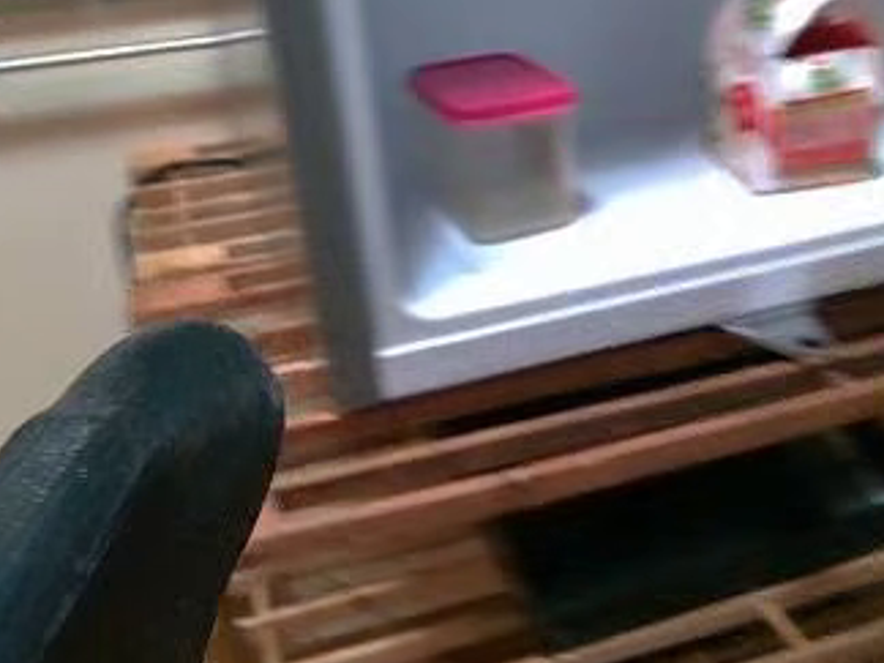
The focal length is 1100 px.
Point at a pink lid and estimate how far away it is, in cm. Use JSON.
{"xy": [495, 88], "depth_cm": 49.9}
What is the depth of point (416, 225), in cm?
51.9
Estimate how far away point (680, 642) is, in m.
0.588
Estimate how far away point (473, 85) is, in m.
0.506
